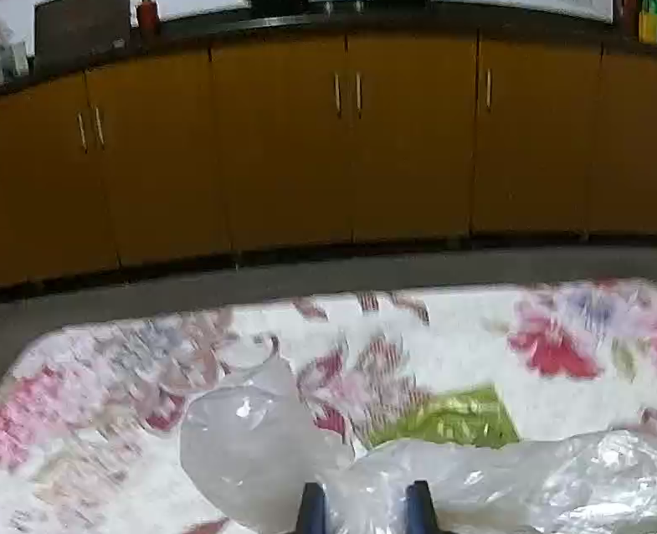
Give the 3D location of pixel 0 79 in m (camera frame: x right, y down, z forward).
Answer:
(-1.262, -0.796, 1.609)

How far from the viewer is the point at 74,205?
4.874 feet

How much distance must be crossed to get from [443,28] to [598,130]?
1.962ft

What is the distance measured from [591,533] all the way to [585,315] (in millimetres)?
251

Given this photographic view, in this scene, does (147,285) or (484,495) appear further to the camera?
(147,285)

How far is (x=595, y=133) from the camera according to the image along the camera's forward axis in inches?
57.87

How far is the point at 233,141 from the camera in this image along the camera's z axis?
1.45 metres

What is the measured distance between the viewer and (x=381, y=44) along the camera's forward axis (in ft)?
4.46

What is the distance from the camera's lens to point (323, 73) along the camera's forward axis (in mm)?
1389

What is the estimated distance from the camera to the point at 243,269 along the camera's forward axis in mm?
1635

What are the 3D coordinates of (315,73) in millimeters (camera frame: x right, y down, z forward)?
(-42, -554, 1388)

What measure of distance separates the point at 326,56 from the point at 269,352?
1236mm

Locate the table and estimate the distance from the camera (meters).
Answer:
(76, 413), 0.279 meters

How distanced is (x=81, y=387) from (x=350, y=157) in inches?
50.25

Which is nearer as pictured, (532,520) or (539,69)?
(532,520)

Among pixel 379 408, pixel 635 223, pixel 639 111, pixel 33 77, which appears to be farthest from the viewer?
pixel 635 223

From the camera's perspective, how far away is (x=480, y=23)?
1337 mm

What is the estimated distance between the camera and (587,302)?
1.119 feet

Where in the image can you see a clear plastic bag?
(604, 496)
